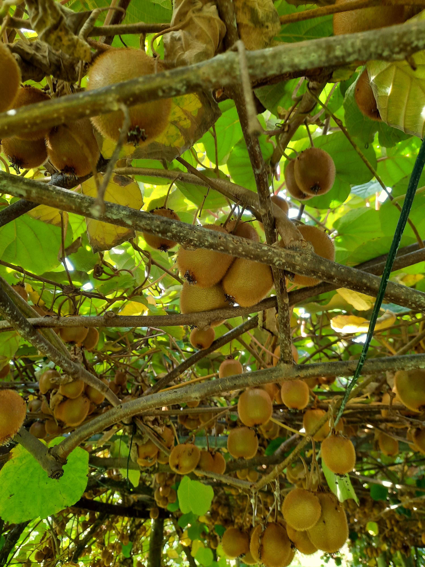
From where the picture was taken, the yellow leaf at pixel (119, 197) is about 0.559 meters away.
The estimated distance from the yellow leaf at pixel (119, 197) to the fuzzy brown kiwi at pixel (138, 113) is 0.258 meters.
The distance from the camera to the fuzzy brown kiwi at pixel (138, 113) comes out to 0.309 meters.
